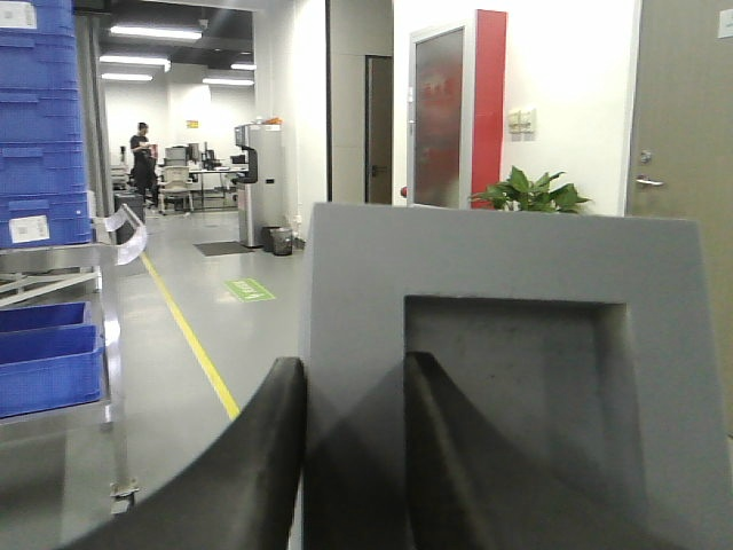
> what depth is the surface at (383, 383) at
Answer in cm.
Depth: 11.5 centimetres.
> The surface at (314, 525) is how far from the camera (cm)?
It's 10.9 centimetres away.
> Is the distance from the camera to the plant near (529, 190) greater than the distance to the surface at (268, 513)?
Yes
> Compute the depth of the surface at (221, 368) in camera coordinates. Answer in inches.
About 112.1 inches.
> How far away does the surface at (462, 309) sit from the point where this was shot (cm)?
Somewhere near 13.2 centimetres.
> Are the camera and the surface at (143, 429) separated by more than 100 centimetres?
Yes
